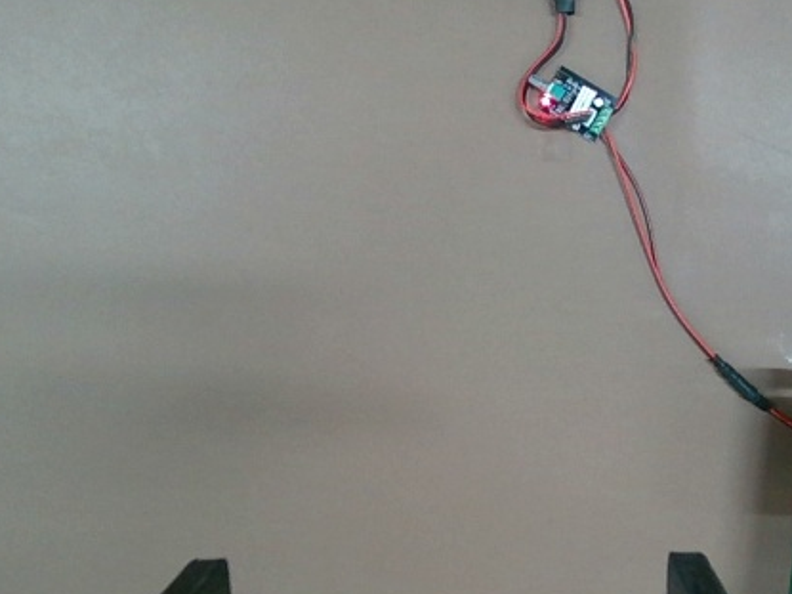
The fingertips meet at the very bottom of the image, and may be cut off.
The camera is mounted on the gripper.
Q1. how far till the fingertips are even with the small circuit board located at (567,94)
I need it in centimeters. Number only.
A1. 38.3

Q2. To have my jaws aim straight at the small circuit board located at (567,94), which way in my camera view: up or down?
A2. up

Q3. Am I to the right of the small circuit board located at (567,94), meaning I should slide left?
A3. no

